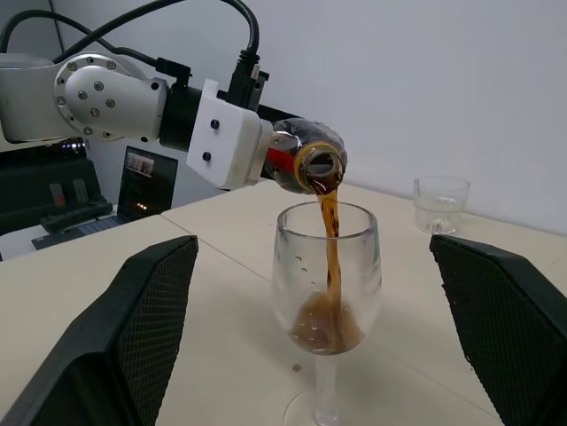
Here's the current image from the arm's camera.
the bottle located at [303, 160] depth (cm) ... 21.0
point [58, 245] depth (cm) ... 58.6
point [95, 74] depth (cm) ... 21.0
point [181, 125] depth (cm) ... 23.7
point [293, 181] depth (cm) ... 22.3
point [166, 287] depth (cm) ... 7.6
